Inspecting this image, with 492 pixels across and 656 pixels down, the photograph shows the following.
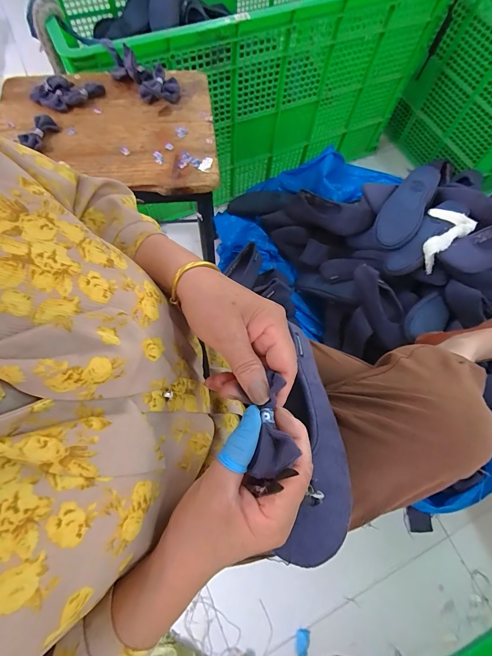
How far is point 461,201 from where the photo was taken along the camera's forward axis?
0.817m

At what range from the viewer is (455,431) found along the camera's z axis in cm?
31.1

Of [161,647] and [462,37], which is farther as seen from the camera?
[462,37]

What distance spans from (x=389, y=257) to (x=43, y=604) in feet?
2.861

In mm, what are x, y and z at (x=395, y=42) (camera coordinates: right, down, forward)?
(428, -816, 895)

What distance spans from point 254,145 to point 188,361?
0.944 metres

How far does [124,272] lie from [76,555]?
0.591ft

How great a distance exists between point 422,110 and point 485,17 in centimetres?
28.9

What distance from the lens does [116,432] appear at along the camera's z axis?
20.3 centimetres

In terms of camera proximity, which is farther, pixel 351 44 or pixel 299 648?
pixel 351 44

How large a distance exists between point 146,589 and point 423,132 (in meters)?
1.545

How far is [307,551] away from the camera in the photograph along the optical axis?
10.85 inches

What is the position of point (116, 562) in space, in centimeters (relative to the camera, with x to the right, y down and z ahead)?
(-8.2, 14.8, 19.8)

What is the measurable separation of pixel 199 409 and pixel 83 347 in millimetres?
128

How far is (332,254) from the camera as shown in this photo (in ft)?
3.103

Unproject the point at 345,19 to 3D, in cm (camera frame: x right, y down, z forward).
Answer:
(24.3, -75.5, 76.7)

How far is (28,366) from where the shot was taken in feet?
0.551

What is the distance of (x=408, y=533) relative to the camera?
0.819 meters

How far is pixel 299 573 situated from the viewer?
2.591ft

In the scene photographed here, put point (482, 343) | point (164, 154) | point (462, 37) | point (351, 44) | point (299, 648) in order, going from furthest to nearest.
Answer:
point (462, 37)
point (351, 44)
point (299, 648)
point (482, 343)
point (164, 154)

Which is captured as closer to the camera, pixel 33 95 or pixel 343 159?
pixel 33 95

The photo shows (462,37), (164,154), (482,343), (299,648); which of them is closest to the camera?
(164,154)

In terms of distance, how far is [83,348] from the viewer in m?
0.197
